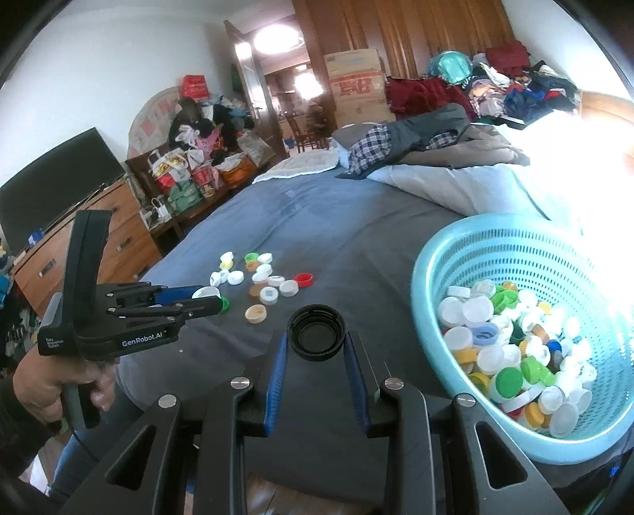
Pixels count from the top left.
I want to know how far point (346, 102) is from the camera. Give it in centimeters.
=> Roughly 149.0 cm.
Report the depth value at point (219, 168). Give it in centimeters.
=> Roughly 162.4 cm.
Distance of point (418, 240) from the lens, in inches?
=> Roughly 18.3 in.
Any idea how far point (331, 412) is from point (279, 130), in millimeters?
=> Roughly 3067 mm.
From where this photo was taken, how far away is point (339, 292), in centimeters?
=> Roughly 38.8 cm.
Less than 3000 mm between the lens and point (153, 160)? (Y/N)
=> Y.
